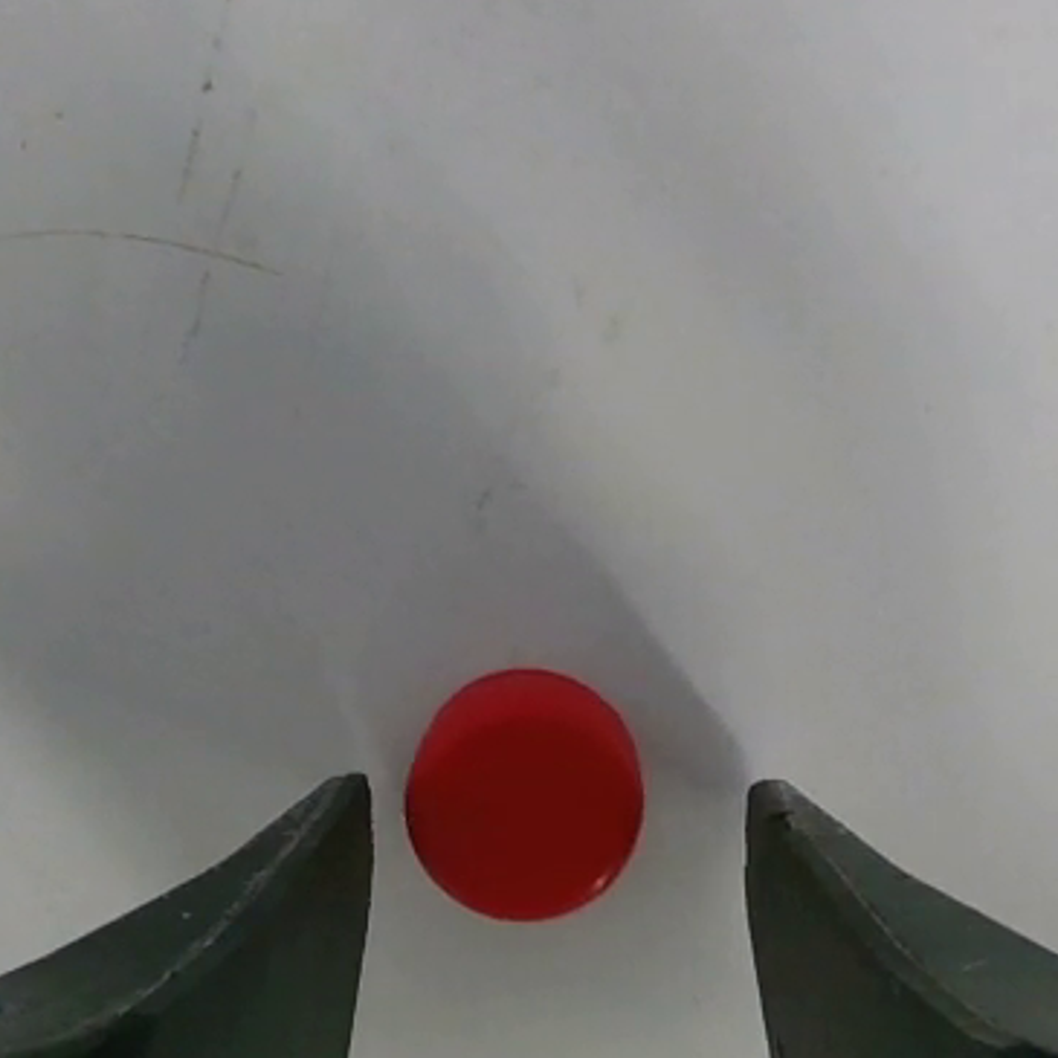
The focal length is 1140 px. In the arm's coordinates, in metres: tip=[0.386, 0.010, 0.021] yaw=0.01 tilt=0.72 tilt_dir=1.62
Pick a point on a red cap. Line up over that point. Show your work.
Red cap: pixel (526, 792)
Where the gripper would land: (557, 806)
Gap right in the picture ≈ -0.004 m
Gap up in the picture ≈ 0.003 m
Picture right, in the arm's axes = (cos(yaw), sin(yaw)) = (cos(0.01), sin(0.01)) = (1.000, 0.010)
Picture up, in the arm's axes = (-sin(yaw), cos(yaw)) = (-0.010, 1.000)
Move = gap right × picture right + gap up × picture up = -0.004 × (1.000, 0.010) + 0.003 × (-0.010, 1.000) = (-0.004, 0.003) m
New position = tip + move = (0.386, 0.010) + (-0.004, 0.003) = (0.382, 0.013) m
Distance to move = √((-0.004)² + 0.003²) = 0.005 m
Lined up before the move (within 0.02 m)? 0.005 < 0.02, so yes
